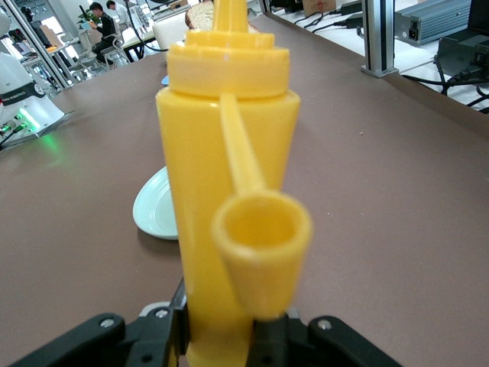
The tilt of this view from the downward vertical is 54°.
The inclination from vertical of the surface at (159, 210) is 79°.
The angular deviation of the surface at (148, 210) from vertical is 57°.
